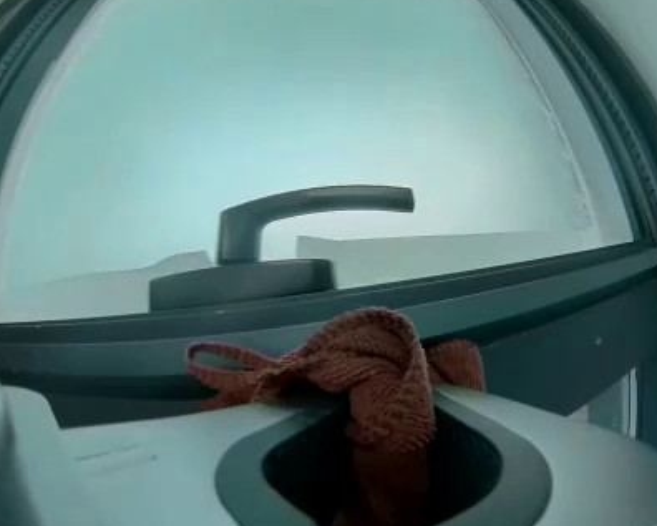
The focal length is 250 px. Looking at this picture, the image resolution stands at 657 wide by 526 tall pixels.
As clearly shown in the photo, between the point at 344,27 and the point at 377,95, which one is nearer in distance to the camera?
the point at 377,95

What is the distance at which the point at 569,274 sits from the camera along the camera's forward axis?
109 mm

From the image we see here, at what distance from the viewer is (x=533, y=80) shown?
23.9cm

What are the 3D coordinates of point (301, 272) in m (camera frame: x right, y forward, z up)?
(-0.016, 0.146, -0.006)

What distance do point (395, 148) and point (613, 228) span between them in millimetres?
274

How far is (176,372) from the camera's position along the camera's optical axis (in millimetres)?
98

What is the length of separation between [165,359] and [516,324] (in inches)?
6.63

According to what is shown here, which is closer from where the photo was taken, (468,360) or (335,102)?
(468,360)

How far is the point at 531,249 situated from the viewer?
190 millimetres

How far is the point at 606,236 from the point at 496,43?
13.24 inches

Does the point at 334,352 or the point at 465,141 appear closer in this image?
the point at 334,352

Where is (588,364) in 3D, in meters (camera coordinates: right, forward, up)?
(0.167, 0.103, -0.070)

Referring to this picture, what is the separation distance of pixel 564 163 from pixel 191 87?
1.454 ft

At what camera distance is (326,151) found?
0.206 metres

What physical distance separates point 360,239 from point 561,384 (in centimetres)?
17.2

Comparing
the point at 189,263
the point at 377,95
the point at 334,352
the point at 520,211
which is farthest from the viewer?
the point at 377,95

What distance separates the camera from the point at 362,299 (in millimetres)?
122

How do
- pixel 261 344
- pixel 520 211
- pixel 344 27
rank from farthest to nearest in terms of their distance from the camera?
pixel 344 27 → pixel 520 211 → pixel 261 344

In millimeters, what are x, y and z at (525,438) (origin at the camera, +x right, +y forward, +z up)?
(50, 46, -49)

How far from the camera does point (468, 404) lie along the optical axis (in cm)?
6.8

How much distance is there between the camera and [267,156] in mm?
205

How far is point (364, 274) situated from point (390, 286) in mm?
56

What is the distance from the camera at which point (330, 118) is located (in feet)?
0.699
